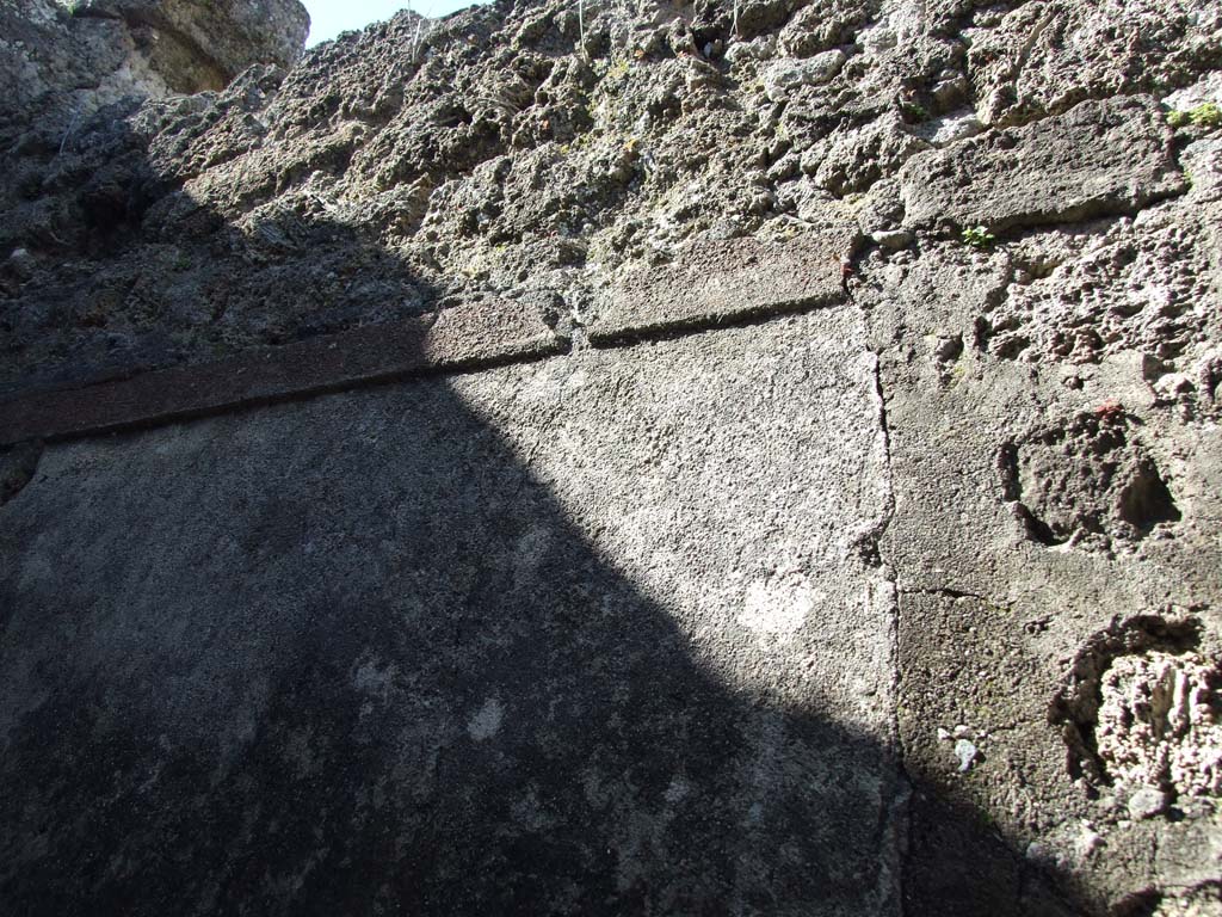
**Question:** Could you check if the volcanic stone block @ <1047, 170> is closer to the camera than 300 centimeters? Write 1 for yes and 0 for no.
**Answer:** 1

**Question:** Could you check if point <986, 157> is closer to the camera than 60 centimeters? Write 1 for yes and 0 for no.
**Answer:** 0

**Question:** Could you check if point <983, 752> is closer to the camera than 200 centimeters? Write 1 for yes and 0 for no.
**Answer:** 1

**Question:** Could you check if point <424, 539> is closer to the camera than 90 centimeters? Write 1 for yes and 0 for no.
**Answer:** 0

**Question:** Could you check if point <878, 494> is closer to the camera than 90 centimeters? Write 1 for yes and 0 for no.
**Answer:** 0

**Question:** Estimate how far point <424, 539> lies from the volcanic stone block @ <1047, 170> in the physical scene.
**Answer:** 36.8 inches.

